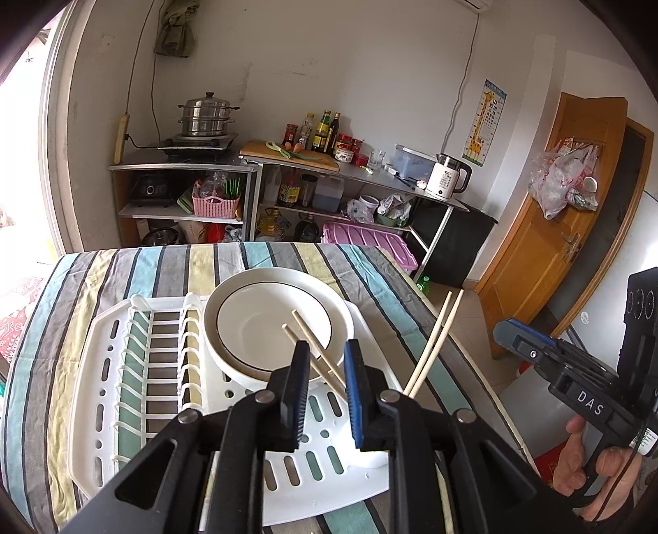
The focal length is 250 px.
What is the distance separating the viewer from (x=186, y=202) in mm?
1039

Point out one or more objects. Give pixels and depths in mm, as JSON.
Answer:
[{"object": "kettle", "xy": [448, 178], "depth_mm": 1104}, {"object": "steamer pot", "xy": [207, 115], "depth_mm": 872}, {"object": "white dish rack", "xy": [123, 394], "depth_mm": 189}, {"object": "striped tablecloth", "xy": [123, 267], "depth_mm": 334}, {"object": "white utensil cup", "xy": [372, 458], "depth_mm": 185}]

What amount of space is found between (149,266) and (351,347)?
39.8 centimetres

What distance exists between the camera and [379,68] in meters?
1.06

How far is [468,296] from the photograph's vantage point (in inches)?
74.82

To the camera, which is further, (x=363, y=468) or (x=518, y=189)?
(x=518, y=189)

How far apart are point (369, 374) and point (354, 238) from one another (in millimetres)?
1385

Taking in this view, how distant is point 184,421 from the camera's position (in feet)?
0.21

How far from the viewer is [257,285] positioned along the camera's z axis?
281 mm

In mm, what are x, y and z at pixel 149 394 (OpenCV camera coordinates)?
(-192, 123, 207)

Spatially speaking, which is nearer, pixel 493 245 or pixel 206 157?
pixel 206 157

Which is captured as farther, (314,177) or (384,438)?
(314,177)

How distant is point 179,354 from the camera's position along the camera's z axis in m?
0.26

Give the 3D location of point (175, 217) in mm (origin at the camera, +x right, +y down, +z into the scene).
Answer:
(-701, -303, 1010)

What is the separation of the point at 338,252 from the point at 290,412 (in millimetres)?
467

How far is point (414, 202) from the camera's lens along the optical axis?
1560 millimetres

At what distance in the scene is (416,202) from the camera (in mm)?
1599

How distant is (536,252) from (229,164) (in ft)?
6.07
